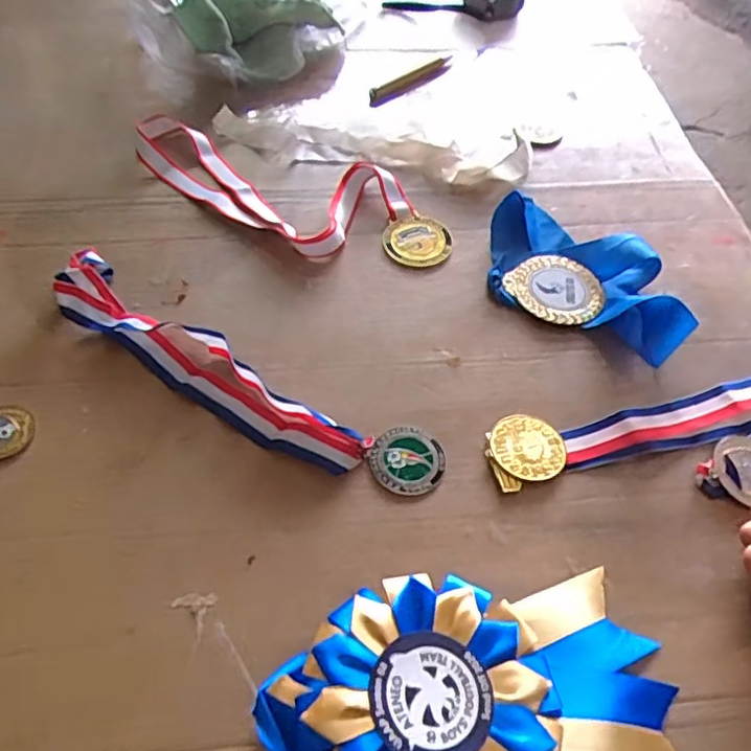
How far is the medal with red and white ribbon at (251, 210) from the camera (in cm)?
56.3
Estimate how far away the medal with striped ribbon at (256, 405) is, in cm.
44.1
